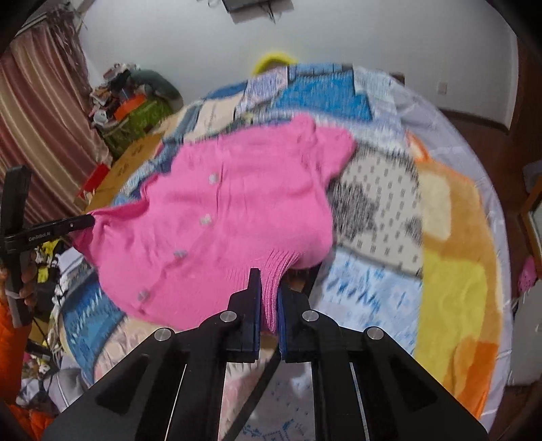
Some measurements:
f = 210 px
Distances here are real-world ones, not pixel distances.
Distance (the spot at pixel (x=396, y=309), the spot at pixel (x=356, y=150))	0.245 metres
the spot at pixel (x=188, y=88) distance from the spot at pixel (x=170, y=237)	1.728 metres
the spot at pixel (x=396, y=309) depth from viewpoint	0.157 metres
